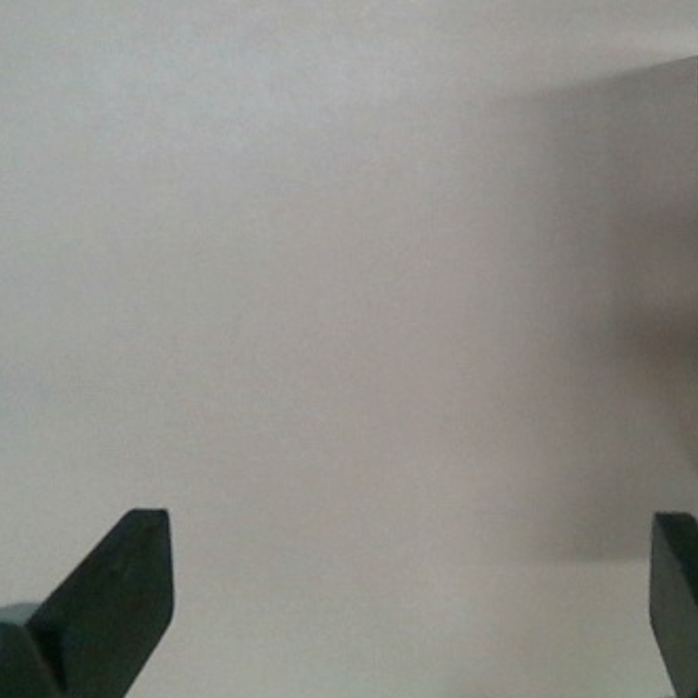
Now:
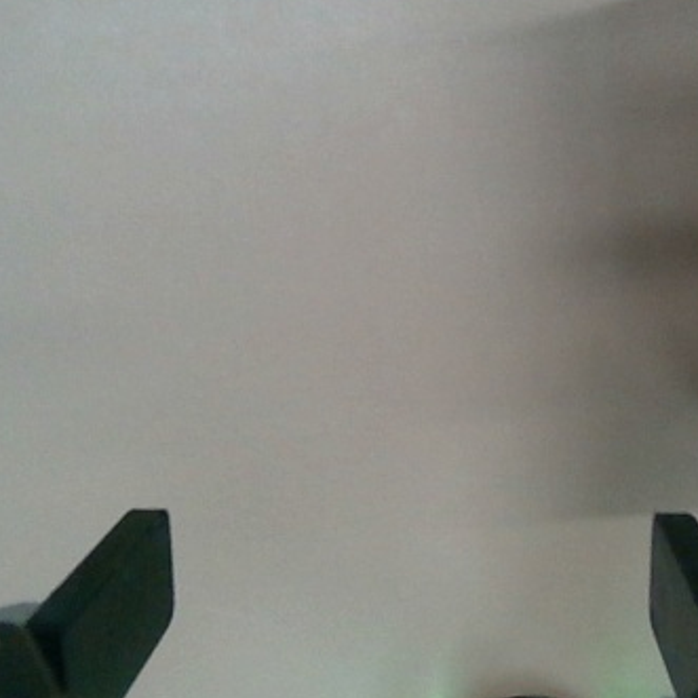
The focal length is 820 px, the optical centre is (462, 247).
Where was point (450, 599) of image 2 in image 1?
[438, 637]
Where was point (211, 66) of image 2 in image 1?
[250, 113]
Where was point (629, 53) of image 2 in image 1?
[629, 121]
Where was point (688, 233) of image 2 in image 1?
[679, 288]
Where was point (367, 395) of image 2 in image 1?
[372, 427]
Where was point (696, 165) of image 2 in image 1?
[688, 225]
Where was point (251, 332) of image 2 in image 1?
[267, 361]
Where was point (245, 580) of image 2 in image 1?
[241, 607]
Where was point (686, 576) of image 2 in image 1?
on the gripper
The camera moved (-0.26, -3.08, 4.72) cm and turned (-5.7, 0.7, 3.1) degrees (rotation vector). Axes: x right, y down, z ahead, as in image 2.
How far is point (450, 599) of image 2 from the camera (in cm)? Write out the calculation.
In image 1: (438, 637)
Lens distortion: small
Corrected for the turn = (438, 637) rotated by (5.7, -0.7, -3.1) degrees = (447, 542)
Parallax in y = 542 − 599 = -57 px
Pixels from centre = 542 − 247 = 295 px
Depth = (focal length × move down − pixels from centre × move ahead) / parallax = (820 × (-3.08) − 295 × 4.72) / (-57) = (-2525.6 − 1392.4) / (-57) = -3918 / (-57) = 68.7 cm
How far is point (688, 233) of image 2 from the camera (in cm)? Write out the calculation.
In image 1: (679, 288)
Lens distortion: small
Corrected for the turn = (679, 288) rotated by (5.7, -0.7, -3.1) degrees = (668, 195)
Parallax in y = 195 − 233 = -38 px
Pixels from centre = 195 − 247 = -52 px
Depth = (focal length × move down − pixels from centre × move ahead) / parallax = (820 × (-3.08) − (-52) × 4.72) / (-38) = (-2525.6 − (-245.44)) / (-38) = -2280.16 / (-38) = 60.0 cm
